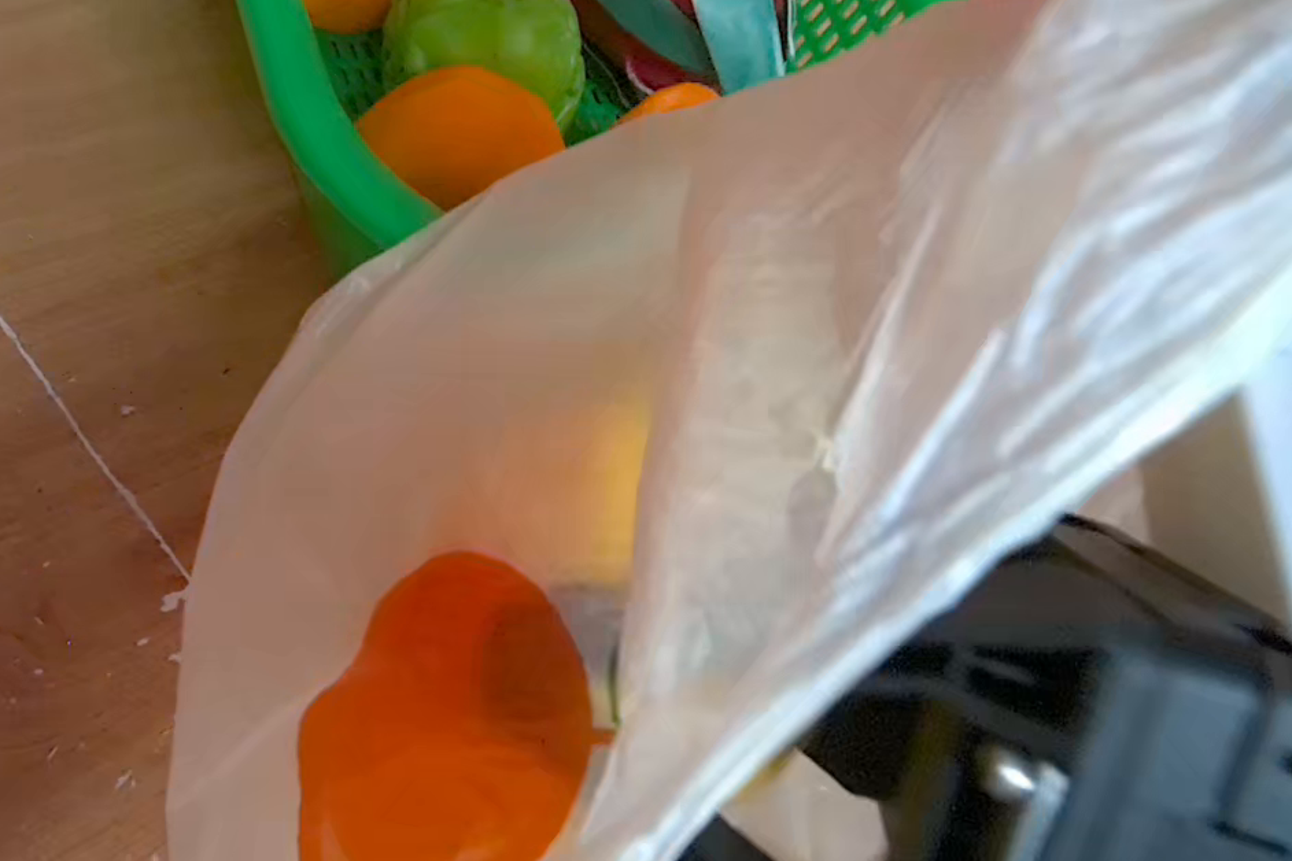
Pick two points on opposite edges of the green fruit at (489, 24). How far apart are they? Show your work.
Physical size ≈ 6.1 cm
Edges: (391, 3), (579, 44)
Size in pixels = sqrt((579 - 391)^2 + (44 - 3)^2) = 192 px
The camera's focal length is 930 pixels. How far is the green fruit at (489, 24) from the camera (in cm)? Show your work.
Depth = focal length * physical size / size in pixels = 930 * 6.1 / 192 = 29.5 cm
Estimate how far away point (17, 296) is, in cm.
26.9
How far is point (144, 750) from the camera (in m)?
0.24
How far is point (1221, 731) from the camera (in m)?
0.10
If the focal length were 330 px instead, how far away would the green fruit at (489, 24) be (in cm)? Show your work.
Depth = focal length * physical size / size in pixels = 330 * 6.1 / 192 = 10.5 cm
